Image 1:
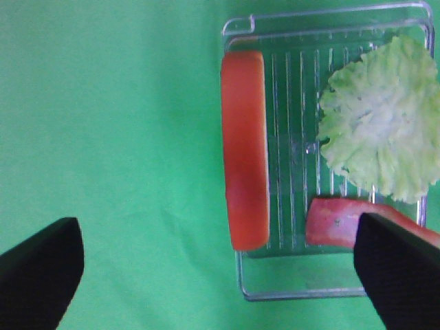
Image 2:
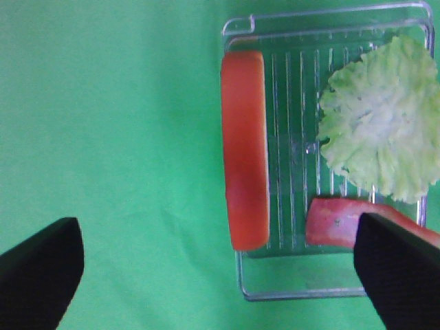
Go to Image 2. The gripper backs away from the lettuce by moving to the left.
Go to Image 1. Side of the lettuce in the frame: right.
